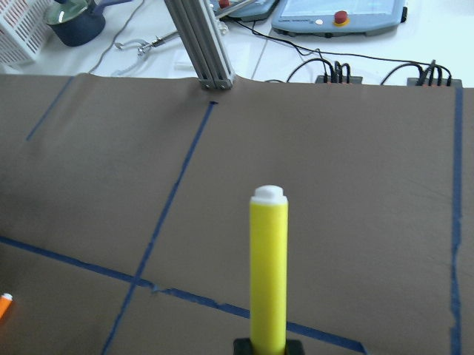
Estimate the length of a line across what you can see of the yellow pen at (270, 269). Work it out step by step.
Real span ≈ 1.4 cm
Edges: (250, 269), (286, 269)
Apparent span = 286 − 250 = 36 px
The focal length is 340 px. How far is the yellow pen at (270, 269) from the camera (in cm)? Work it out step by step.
Depth = focal length × real span / apparent span = 340 × 1.4 / 36 = 13.2 cm
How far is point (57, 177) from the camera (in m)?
0.649
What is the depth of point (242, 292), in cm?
44.2
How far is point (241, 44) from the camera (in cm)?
88.5
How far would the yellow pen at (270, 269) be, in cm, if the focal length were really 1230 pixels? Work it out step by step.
Depth = focal length × real span / apparent span = 1230 × 1.4 / 36 = 47.8 cm
